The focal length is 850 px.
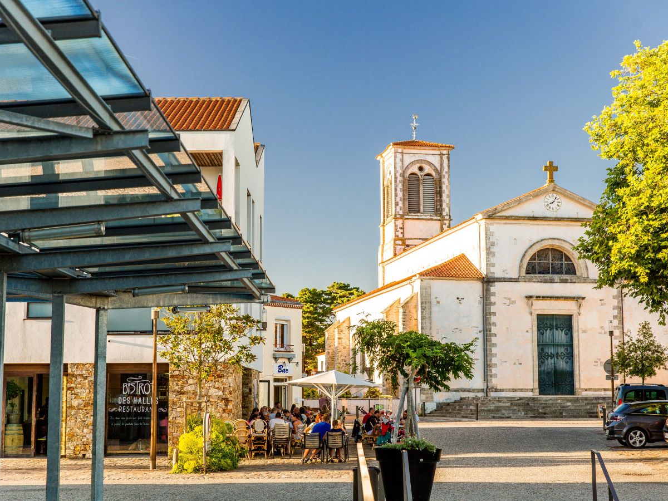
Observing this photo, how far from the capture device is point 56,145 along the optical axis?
18.9 ft

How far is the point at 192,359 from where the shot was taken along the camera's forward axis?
20.0 metres

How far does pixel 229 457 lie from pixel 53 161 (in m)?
12.8

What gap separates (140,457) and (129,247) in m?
13.7

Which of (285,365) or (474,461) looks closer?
(474,461)

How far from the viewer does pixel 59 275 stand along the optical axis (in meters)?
9.89

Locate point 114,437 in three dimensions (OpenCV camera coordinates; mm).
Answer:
(-5731, 4889, 22194)

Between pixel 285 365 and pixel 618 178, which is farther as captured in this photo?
pixel 285 365

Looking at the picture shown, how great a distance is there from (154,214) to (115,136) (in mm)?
1500

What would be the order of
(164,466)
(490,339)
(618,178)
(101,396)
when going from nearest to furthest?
(101,396) → (164,466) → (618,178) → (490,339)

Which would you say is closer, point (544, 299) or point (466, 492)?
point (466, 492)

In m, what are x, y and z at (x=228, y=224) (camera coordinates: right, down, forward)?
(-1.07, -0.26, 8.63)

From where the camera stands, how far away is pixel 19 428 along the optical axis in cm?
2233

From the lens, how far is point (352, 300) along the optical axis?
61.4 metres

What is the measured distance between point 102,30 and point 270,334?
134 feet

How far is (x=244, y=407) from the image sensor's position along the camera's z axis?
27959mm

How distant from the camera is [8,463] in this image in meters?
20.7

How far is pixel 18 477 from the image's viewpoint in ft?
58.1

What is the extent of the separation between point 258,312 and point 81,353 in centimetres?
958

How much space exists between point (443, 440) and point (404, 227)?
3445 centimetres

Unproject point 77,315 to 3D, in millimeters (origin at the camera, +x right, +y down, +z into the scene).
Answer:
(-6718, 1715, 22300)

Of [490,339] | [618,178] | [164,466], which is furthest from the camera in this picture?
[490,339]

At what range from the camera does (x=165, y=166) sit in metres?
7.04
